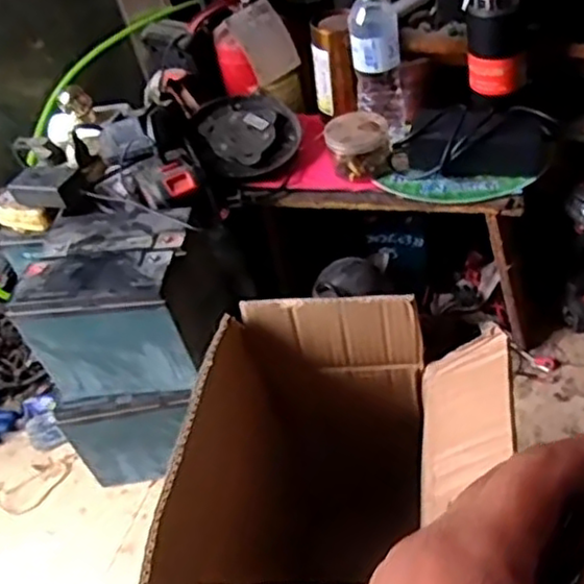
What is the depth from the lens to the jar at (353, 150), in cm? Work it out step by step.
Edge pixels: (356, 110), (356, 180)
True size across the line of sight ≈ 9.5 cm
Apparent size = 180 - 110 = 70 px
Focal length ≈ 710 px
Distance = focal length * true size / apparent size = 710 * 9.5 / 70 = 96.4 cm
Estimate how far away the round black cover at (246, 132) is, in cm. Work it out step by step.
Edge pixels: (191, 132), (302, 132)
True size across the line of sight ≈ 16.0 cm
Apparent size = 302 - 191 = 111 px
Distance = focal length * true size / apparent size = 710 * 16.0 / 111 = 102.3 cm
